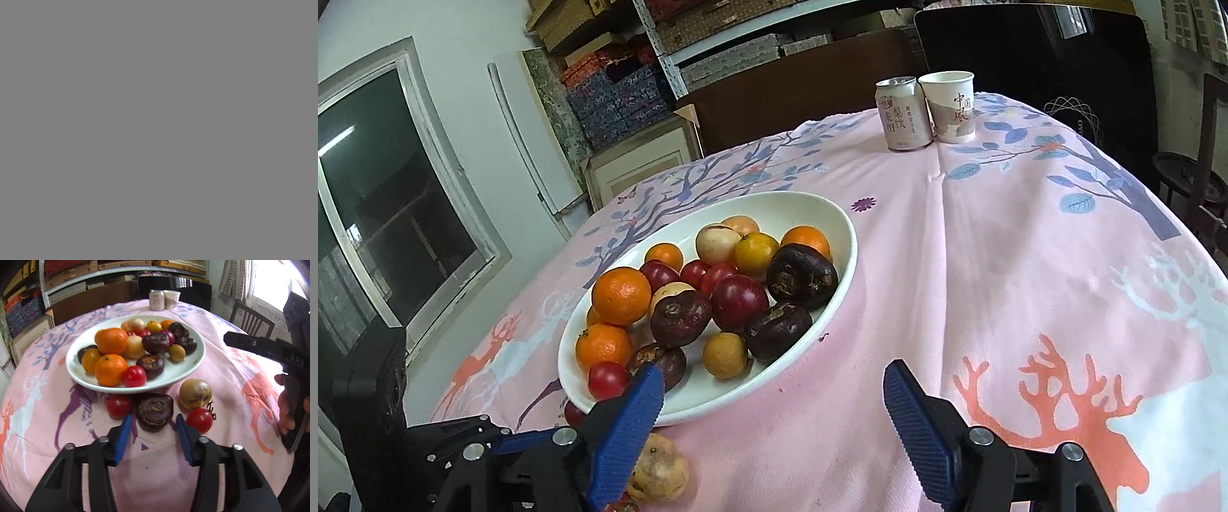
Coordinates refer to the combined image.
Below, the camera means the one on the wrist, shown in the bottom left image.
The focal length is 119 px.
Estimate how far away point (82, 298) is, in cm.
71.5
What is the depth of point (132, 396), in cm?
14.5
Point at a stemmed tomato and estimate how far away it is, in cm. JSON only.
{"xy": [199, 420], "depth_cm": 11.0}
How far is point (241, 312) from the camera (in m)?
0.905
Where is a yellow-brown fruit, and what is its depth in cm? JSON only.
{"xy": [195, 394], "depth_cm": 12.3}
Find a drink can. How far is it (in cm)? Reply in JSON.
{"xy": [156, 300], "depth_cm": 38.2}
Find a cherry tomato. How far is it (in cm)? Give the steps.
Position in the image: (119, 406)
Opposite edges: (106, 408), (133, 404)
Apparent size = sqrt((133 - 106)^2 + (408 - 404)^2) = 27 px
Actual size: about 3.1 cm
Depth = focal length * actual size / apparent size = 119 * 3.1 / 27 = 13.7 cm
